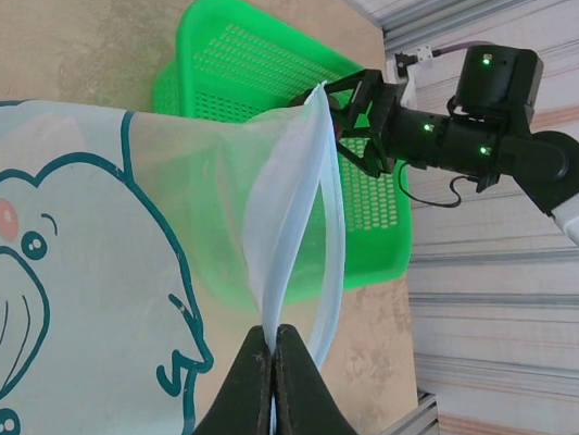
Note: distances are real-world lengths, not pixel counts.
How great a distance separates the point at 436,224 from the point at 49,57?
710 mm

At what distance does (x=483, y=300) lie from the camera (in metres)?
0.78

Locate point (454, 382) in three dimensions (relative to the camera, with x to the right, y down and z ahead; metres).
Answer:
(0.302, 0.301, 0.804)

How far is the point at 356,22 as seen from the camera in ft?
2.47

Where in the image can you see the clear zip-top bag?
[85, 266]

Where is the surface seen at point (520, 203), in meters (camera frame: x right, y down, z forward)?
(0.396, -0.024, 0.745)

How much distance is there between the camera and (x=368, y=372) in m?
0.65

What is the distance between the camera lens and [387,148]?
467 mm

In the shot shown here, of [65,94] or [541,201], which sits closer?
[65,94]

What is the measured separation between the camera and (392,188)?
590 millimetres

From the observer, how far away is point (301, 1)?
0.62 meters

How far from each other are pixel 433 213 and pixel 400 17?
0.40 m

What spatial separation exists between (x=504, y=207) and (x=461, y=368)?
0.30 meters

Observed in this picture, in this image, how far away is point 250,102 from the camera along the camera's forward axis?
49.9 centimetres

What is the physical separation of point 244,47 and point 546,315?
2.124 feet

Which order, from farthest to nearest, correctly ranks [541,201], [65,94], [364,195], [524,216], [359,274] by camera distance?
[524,216] > [364,195] > [359,274] > [541,201] > [65,94]

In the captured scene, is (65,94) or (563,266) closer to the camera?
(65,94)

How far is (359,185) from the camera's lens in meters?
0.61
